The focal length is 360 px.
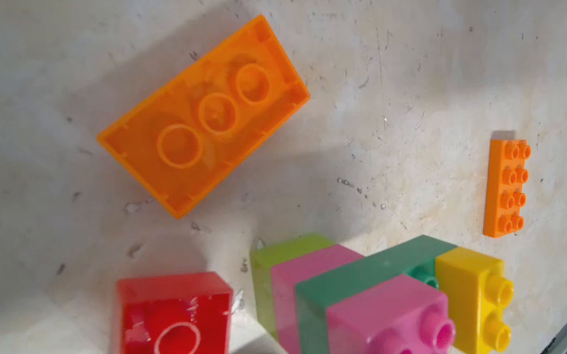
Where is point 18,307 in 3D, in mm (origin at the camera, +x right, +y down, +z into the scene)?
(-74, 35, 119)

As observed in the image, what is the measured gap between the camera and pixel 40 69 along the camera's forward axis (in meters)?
0.12

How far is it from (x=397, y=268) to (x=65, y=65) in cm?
11.3

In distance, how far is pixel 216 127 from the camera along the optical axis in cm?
12.7

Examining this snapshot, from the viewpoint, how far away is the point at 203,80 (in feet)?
0.40

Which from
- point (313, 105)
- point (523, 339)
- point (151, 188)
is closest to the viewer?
point (151, 188)

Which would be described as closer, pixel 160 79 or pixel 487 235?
pixel 160 79

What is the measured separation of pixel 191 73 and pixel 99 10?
2.8 cm

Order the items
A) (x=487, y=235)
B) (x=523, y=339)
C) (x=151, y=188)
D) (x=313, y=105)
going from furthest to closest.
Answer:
1. (x=523, y=339)
2. (x=487, y=235)
3. (x=313, y=105)
4. (x=151, y=188)

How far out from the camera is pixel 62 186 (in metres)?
0.12

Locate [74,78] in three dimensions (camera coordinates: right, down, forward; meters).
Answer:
(-0.057, -0.026, 0.118)

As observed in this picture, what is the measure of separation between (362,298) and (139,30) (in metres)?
0.10

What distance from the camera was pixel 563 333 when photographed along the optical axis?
1.075 feet

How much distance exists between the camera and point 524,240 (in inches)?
10.09

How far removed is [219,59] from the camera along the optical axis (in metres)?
0.12

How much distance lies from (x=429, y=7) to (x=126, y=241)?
6.66 inches

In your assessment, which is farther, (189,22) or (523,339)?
(523,339)

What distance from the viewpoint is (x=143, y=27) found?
12.4 centimetres

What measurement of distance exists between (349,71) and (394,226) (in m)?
0.08

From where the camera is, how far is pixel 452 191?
204 mm

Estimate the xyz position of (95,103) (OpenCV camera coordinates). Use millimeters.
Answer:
(-54, -20, 121)

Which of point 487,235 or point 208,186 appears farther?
point 487,235
